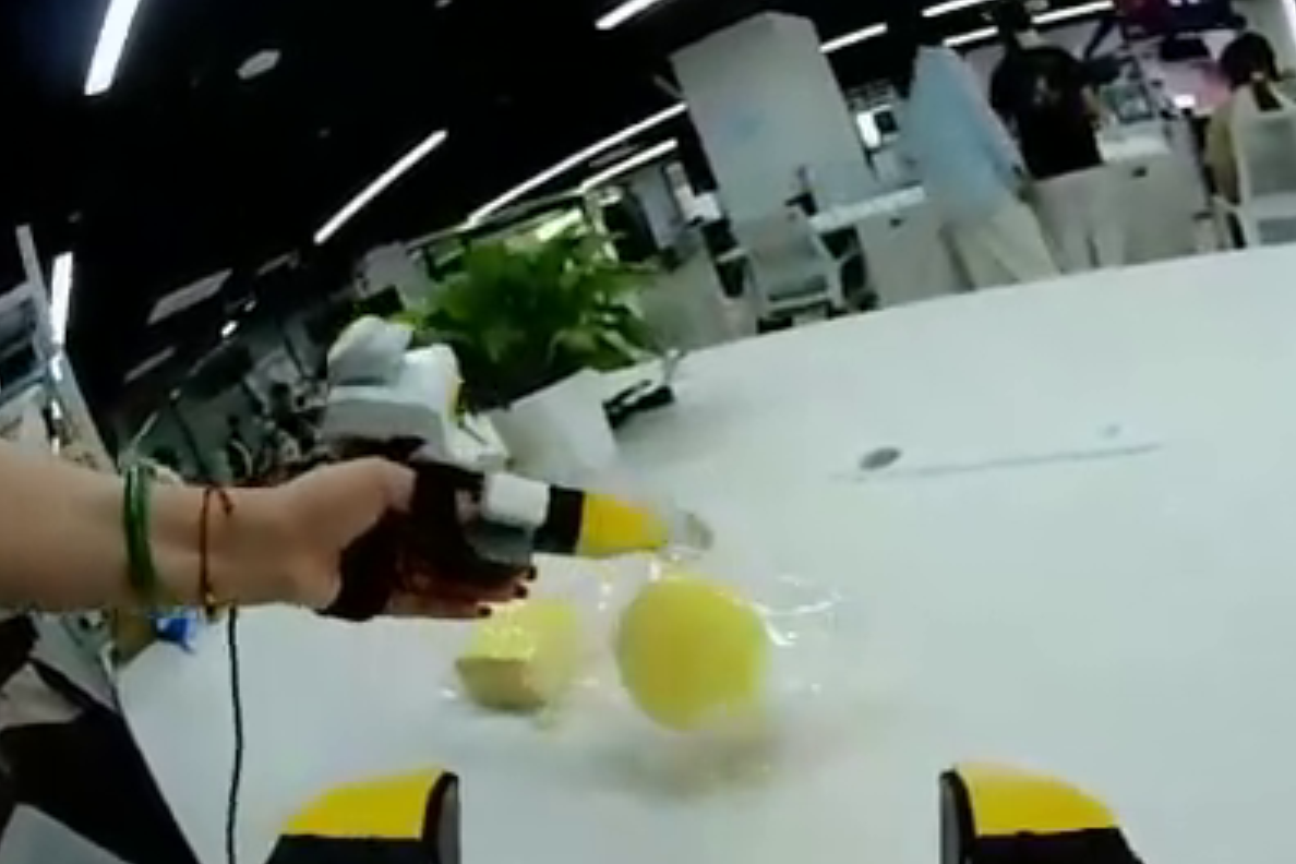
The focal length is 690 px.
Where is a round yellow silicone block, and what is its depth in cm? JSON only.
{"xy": [688, 643], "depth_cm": 33.9}
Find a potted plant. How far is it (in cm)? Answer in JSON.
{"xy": [538, 315], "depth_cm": 80.5}
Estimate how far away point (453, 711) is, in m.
0.481
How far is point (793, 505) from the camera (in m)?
0.595
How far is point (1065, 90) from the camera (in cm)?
212.7
